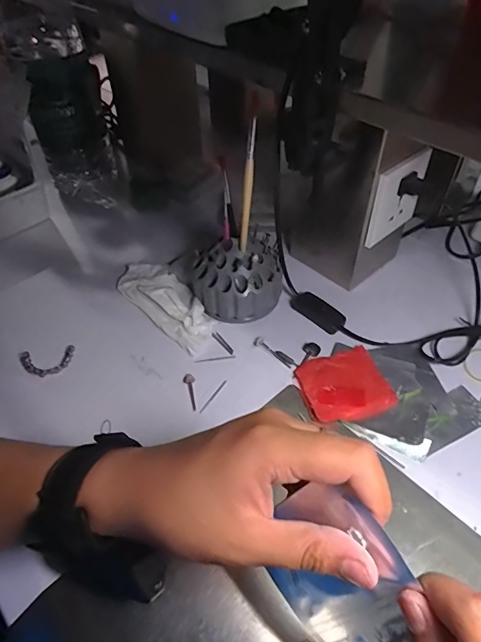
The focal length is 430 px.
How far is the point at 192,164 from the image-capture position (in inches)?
26.85

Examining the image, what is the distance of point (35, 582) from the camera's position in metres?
0.320

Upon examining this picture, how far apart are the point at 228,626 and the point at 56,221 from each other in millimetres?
554

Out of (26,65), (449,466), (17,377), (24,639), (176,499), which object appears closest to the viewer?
(176,499)

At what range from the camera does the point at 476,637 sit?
16.0cm

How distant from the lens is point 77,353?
0.466m

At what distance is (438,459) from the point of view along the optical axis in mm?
379

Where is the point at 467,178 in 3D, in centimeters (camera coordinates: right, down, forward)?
(30.0, -18.8, 57.2)

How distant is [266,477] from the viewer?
8.32 inches

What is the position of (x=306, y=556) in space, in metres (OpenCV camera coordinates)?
(0.032, 0.112, 0.206)

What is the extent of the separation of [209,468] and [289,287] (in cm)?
32.9

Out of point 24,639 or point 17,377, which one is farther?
point 17,377

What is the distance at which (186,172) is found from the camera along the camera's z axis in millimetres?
670

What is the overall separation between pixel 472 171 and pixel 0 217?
24.64 inches

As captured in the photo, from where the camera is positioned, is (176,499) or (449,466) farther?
(449,466)

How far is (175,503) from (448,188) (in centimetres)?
55.2

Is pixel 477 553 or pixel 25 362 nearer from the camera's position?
pixel 477 553

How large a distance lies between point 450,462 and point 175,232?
45.8 cm

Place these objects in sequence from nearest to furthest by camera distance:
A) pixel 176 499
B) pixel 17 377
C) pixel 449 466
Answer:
1. pixel 176 499
2. pixel 449 466
3. pixel 17 377

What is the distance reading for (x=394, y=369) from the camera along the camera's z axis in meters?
0.434

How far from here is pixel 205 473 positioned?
0.721 feet

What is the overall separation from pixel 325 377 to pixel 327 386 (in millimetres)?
12

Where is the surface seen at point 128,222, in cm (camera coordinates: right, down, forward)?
(-16.0, -14.0, 61.7)
